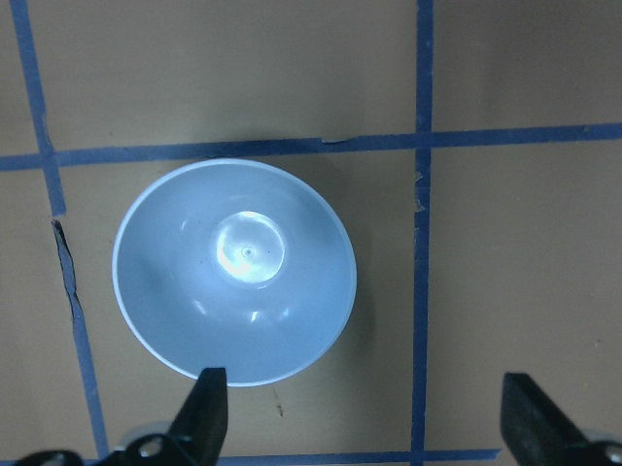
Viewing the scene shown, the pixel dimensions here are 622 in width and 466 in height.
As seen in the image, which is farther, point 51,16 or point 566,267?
point 566,267

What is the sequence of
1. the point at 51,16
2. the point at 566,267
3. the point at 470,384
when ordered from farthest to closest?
the point at 470,384 > the point at 566,267 > the point at 51,16

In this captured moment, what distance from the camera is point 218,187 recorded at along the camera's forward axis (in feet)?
0.89

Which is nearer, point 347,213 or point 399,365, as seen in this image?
point 347,213

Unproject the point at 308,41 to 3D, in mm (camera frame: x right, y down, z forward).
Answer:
(-3, -116, 270)

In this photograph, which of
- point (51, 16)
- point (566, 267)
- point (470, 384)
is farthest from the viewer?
point (470, 384)

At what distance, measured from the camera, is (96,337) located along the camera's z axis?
32.6 cm

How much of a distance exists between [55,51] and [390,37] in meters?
0.20

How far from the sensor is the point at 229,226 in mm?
298

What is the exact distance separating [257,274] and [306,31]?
158mm

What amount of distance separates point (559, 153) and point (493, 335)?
0.427 feet

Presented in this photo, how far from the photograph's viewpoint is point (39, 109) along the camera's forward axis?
283mm

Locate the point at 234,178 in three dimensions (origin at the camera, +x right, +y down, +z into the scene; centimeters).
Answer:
(-4.6, -3.3, 26.4)

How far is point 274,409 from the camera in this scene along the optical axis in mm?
339

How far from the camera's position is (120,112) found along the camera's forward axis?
283mm

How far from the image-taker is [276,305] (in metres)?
0.31

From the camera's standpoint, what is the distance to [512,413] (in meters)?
0.14

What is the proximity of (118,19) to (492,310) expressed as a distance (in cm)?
30.5

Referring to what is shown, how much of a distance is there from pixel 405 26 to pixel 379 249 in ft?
0.45

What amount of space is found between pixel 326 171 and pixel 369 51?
0.250 feet

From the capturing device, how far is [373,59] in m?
0.27

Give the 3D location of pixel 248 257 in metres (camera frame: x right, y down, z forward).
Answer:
(-0.044, 0.015, 0.305)

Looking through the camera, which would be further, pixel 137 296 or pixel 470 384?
pixel 470 384
